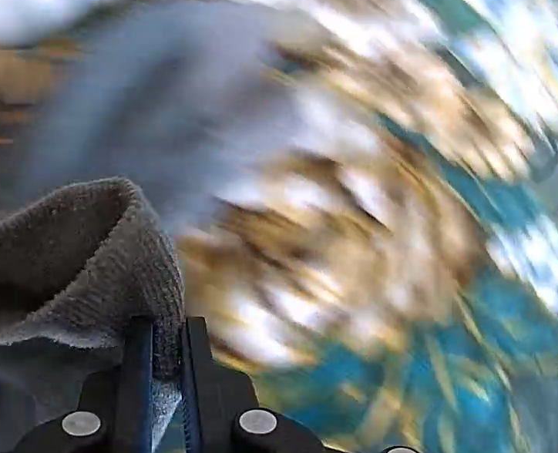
depth at the point at (290,152) (inches): 10.5
the point at (84,3) → the point at (192,55) length (inches): 3.4
the point at (431,427) camera distance (inches): 8.8
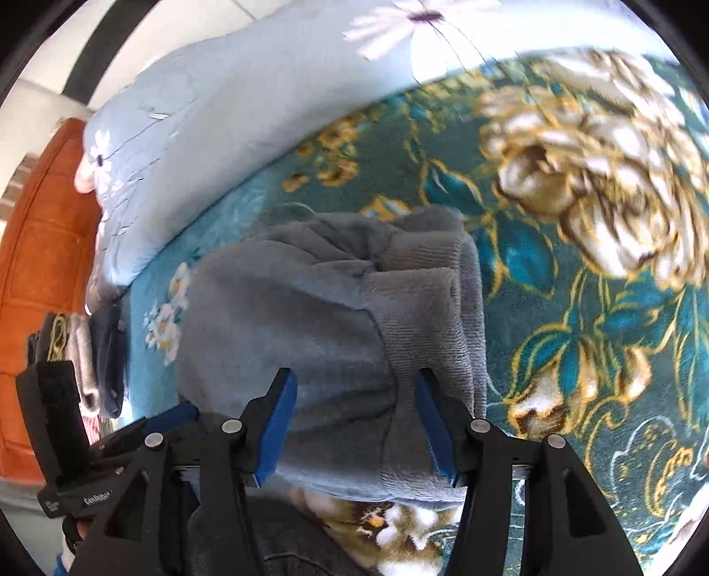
depth at the point at (231,515) (inches): 1.7
the point at (231,515) → the point at (329,513) length (inches): 7.1
the point at (447,205) camera distance (inches): 7.0
